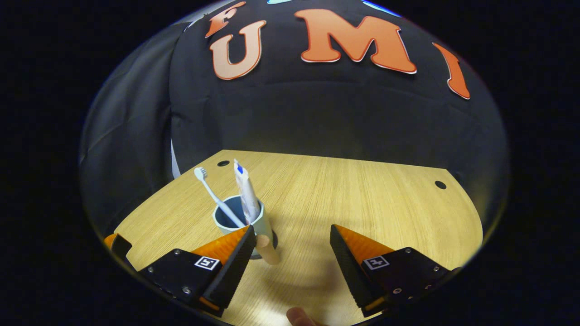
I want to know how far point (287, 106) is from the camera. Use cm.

About 42.5 centimetres.

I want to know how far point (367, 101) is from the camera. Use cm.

About 33.1 centimetres.

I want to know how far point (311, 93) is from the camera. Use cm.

About 37.2 centimetres.

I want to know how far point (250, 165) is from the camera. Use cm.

About 49.8 centimetres.

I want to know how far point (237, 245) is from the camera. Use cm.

About 9.9 centimetres.

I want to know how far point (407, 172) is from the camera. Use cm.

About 36.7 centimetres.

